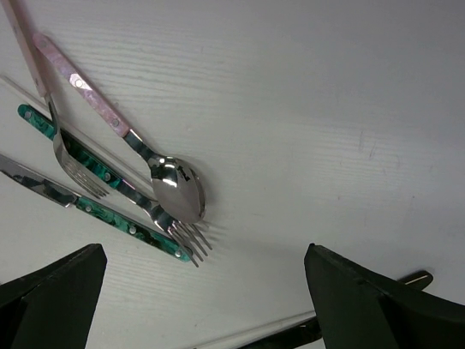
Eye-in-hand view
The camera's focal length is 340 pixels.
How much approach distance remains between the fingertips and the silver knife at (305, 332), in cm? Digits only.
2.8
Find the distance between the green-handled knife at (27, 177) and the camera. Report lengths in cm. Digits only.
31.5
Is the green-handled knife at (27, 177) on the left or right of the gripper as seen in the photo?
left
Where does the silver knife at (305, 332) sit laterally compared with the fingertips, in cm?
9.0 right
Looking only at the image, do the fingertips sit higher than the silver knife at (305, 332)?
yes
